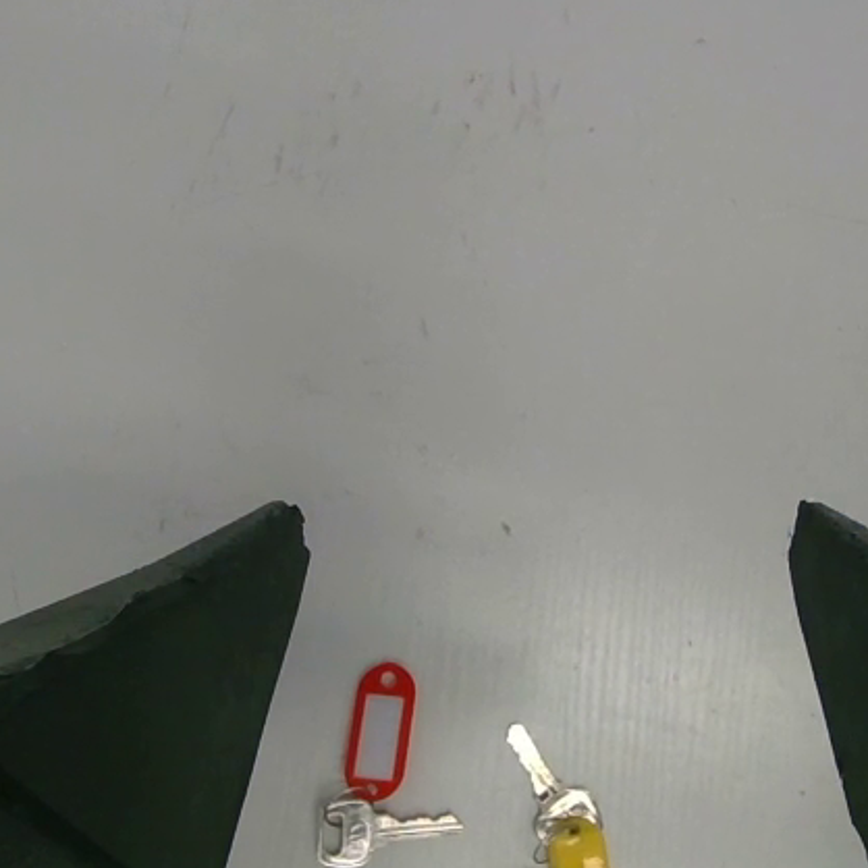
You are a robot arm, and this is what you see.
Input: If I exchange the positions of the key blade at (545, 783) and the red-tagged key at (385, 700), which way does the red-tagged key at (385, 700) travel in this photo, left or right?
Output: Right
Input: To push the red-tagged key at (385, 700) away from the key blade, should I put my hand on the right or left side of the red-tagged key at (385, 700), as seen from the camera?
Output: Right
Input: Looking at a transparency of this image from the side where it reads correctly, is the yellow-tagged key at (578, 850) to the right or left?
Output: Right
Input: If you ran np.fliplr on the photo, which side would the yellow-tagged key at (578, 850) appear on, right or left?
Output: Left
